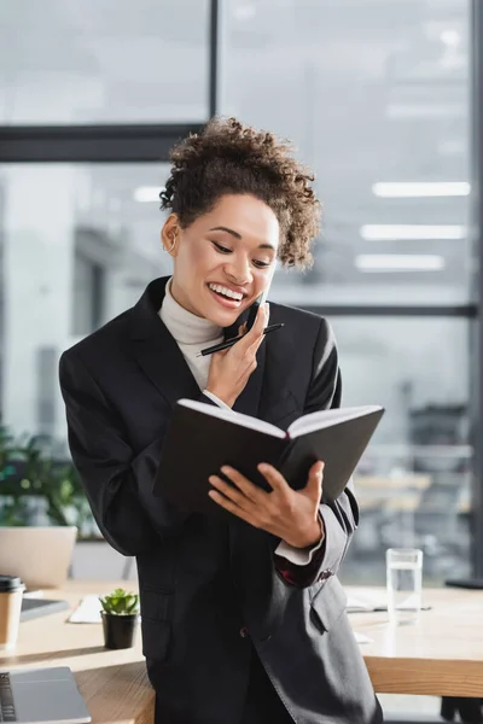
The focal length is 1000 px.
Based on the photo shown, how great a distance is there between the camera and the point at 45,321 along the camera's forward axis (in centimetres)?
443

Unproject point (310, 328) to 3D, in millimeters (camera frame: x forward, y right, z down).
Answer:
(1702, 118, -57)

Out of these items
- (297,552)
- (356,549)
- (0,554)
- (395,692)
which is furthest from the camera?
(356,549)

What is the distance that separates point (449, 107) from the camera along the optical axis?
432 cm

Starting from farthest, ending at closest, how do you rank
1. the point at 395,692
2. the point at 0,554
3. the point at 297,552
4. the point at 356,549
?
the point at 356,549
the point at 0,554
the point at 395,692
the point at 297,552

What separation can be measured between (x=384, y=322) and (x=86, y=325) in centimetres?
130

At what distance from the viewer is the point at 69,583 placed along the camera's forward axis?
107 inches

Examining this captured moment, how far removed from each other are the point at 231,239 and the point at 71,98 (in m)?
3.17

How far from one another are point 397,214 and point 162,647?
3.04 meters

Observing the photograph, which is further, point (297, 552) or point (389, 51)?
point (389, 51)

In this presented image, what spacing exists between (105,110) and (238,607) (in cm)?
335

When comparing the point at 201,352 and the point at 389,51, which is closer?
the point at 201,352

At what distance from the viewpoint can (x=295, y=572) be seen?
4.84ft

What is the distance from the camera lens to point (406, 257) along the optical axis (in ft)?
14.0

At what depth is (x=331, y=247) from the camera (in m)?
4.30

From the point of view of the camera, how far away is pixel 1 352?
4.41 metres

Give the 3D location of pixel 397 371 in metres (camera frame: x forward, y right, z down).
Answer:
(4.23, 0.66, 0.04)

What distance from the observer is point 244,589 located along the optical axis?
5.06ft

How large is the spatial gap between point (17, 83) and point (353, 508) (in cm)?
347

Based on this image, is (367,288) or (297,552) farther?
(367,288)

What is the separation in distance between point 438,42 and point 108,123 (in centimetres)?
150

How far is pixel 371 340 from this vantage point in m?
4.24

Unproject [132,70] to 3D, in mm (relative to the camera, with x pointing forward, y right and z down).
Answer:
(4520, -495, -1320)
